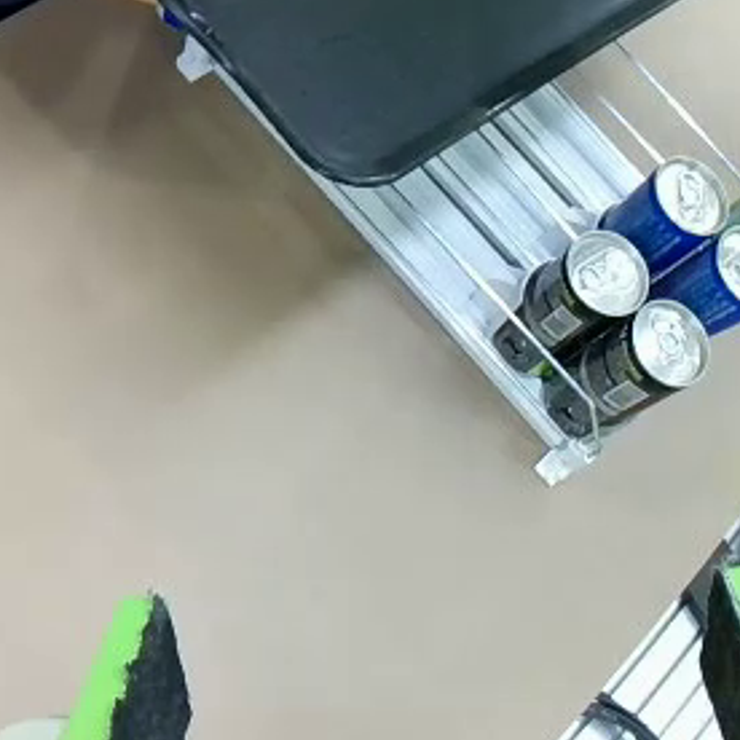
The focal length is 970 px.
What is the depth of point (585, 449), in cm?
61.4
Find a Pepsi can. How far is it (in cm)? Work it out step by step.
Position in the image: (676, 207)
Edge pixels: (642, 183), (696, 246)
Size in the image = √((696 − 642)² + (246 − 183)²) = 83 px
Actual size ≈ 4.9 cm
Distance = focal length × actual size / size in the image = 970 × 4.9 / 83 = 57.3 cm
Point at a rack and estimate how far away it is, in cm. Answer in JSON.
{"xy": [497, 202], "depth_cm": 67.1}
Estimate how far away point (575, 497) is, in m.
0.62
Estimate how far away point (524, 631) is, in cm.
58.0
